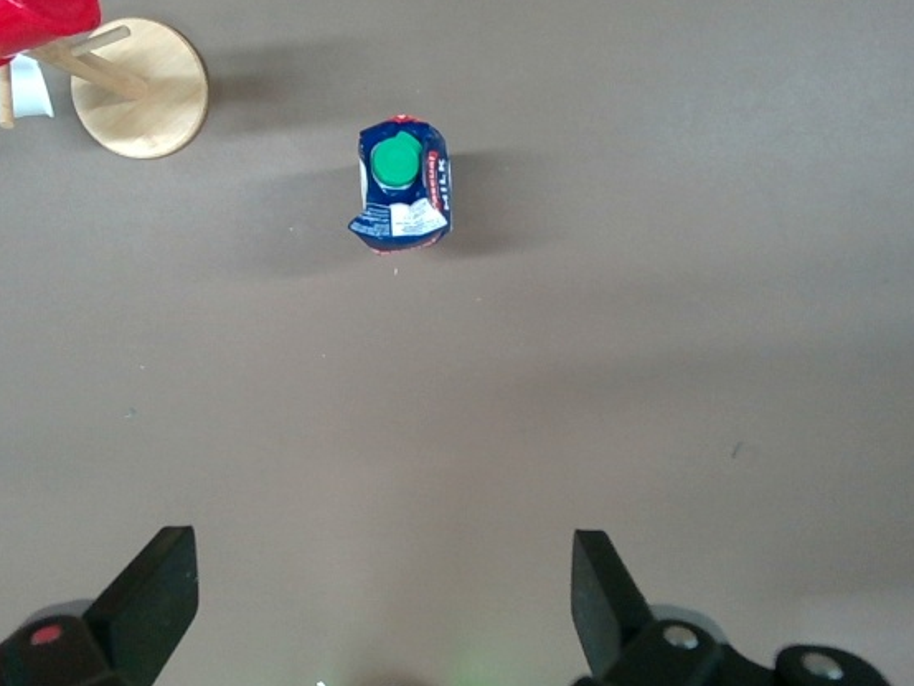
### How far are the fingers' ends from the green cap seen at (395,155)? Answer in centimetres. Return JSON.
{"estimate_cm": 30.8}

